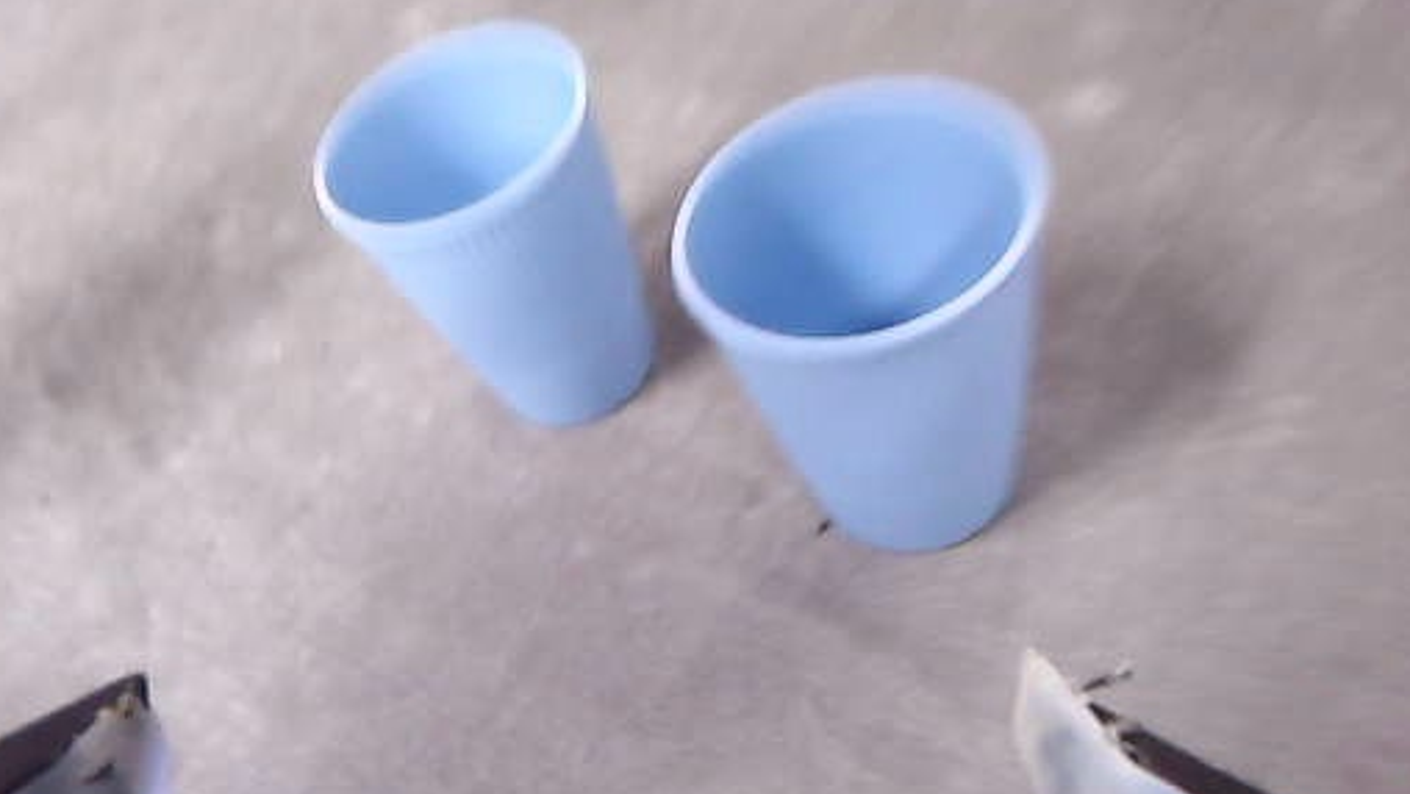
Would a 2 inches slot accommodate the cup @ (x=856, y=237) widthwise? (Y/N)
N
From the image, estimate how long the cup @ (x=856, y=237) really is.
4.4 inches
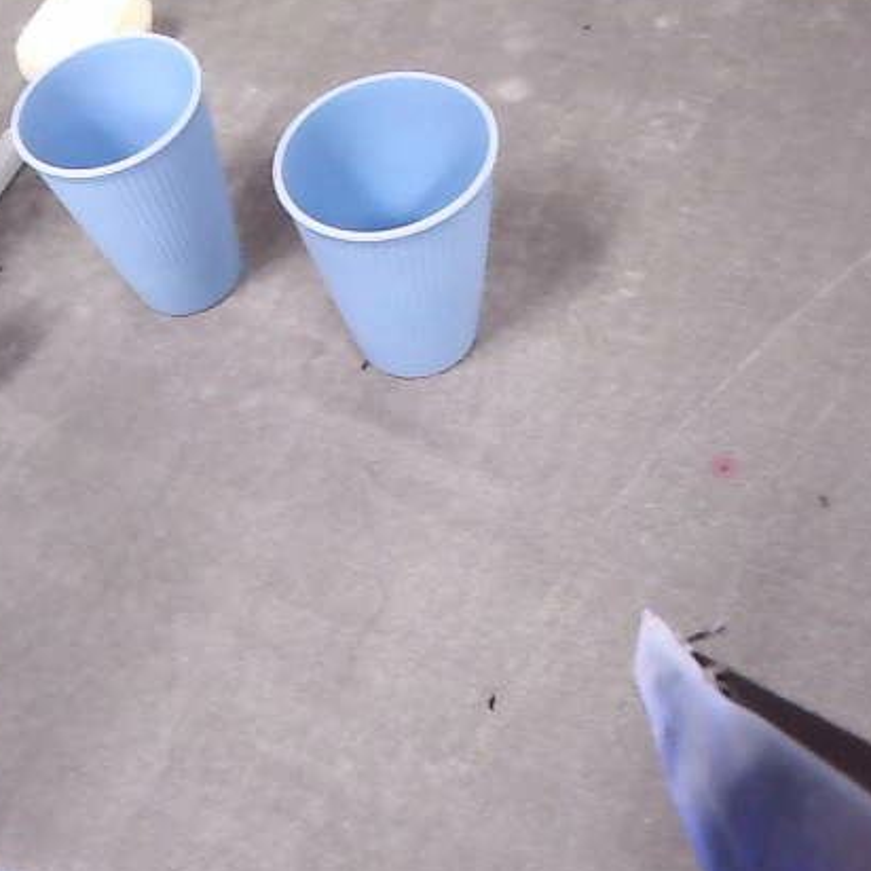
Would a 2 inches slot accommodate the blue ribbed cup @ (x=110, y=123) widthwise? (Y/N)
N
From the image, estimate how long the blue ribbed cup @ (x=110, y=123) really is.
4.7 inches
